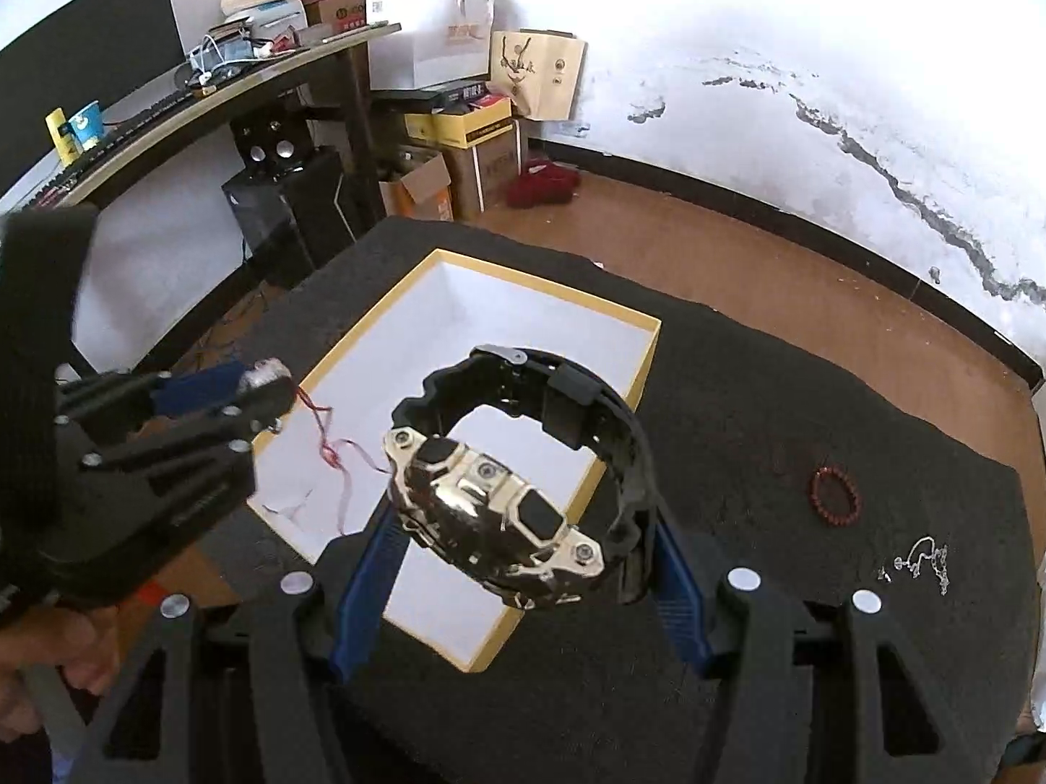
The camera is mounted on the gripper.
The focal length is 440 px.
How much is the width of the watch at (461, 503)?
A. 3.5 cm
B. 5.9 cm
B
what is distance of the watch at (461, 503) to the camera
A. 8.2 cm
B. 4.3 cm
A
